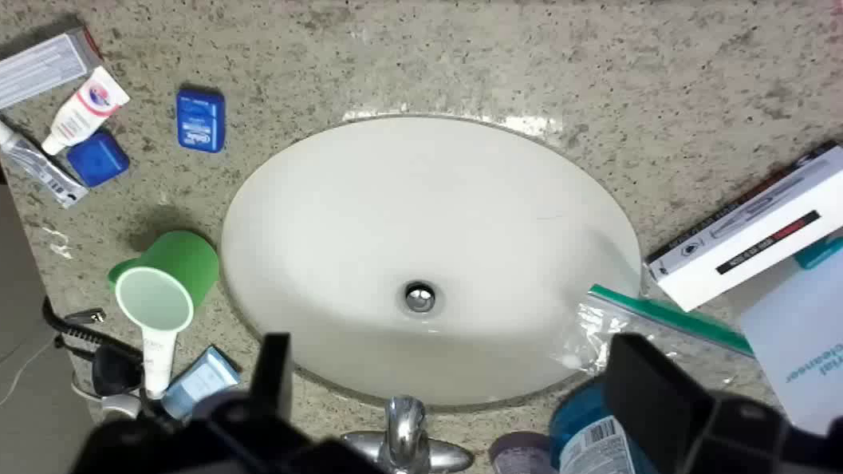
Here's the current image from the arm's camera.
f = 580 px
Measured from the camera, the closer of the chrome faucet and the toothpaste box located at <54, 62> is the toothpaste box.
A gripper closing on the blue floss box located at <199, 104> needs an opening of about 4.3 centimetres.
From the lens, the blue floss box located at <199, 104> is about 50.9 centimetres away.
